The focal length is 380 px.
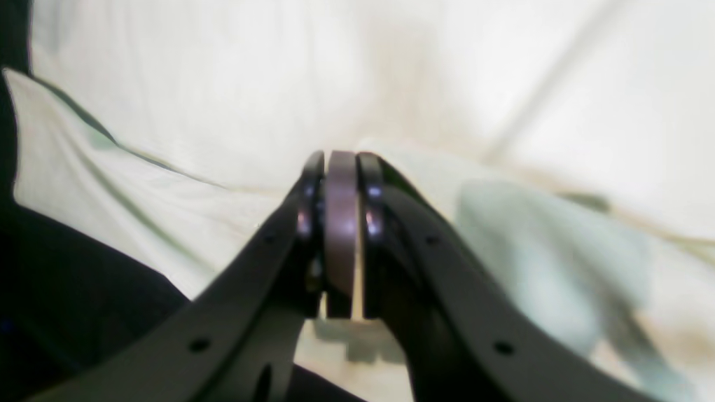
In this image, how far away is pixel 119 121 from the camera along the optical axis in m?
0.29

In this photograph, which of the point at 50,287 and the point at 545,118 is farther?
the point at 50,287

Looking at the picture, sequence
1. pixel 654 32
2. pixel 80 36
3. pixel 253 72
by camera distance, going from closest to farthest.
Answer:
pixel 654 32 → pixel 253 72 → pixel 80 36

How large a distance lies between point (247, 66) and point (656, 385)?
0.24 metres

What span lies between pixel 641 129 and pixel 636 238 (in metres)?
0.04

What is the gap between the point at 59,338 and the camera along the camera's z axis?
38.1 centimetres

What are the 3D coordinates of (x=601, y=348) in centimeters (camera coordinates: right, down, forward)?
(9.7, 5.9, 15.3)

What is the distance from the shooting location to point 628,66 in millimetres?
139

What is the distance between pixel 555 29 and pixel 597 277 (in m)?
0.10

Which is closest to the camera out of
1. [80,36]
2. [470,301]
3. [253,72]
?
[470,301]

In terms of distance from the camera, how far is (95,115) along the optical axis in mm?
307

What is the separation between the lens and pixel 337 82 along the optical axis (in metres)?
0.20

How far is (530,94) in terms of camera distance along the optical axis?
0.15 metres

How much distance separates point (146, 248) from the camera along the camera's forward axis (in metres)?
0.28

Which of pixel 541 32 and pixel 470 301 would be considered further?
pixel 541 32

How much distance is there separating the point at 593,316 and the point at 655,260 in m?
0.03

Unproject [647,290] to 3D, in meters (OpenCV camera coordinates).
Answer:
(0.108, 0.033, 0.143)

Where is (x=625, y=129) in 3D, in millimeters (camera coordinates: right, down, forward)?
(97, -26, 141)

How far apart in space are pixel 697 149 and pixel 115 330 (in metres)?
0.40

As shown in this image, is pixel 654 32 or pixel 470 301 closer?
pixel 470 301

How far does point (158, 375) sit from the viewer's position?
0.166 feet

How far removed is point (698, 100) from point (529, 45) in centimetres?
5.9

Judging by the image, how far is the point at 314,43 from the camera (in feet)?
0.66
